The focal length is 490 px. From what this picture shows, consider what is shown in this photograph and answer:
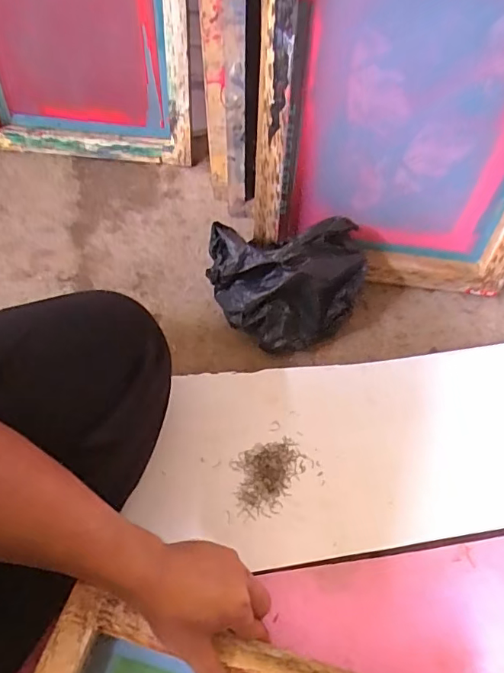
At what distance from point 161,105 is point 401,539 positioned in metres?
0.82

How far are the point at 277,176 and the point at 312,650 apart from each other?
528 millimetres

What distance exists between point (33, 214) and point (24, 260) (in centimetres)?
8.3

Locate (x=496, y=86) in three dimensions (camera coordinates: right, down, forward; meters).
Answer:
(0.273, -0.278, 0.524)

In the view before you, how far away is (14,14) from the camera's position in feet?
3.35

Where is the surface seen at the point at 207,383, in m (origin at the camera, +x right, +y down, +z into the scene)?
(-0.057, 0.060, 0.628)

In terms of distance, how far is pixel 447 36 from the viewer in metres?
0.48

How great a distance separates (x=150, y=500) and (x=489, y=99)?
1.950ft

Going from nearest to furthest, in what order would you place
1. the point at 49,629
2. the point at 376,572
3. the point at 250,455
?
the point at 49,629 < the point at 376,572 < the point at 250,455

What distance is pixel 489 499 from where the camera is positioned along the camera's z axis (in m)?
0.56

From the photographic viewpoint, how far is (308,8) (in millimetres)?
461

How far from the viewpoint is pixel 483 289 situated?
0.69 m

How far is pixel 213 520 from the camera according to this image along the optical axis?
0.54 m

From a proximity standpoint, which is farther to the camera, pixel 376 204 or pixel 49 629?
pixel 376 204

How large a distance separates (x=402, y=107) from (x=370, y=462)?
1.376 feet

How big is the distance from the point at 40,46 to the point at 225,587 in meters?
1.16

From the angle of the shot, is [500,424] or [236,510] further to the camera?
[500,424]

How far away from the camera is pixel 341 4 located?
1.472 feet

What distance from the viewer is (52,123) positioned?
803 mm

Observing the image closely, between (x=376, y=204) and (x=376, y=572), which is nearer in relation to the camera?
(x=376, y=572)

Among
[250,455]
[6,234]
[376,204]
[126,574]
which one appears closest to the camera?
[126,574]

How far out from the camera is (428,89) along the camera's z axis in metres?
0.53

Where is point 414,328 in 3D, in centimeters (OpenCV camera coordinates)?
(23.5, -1.2, 69.1)
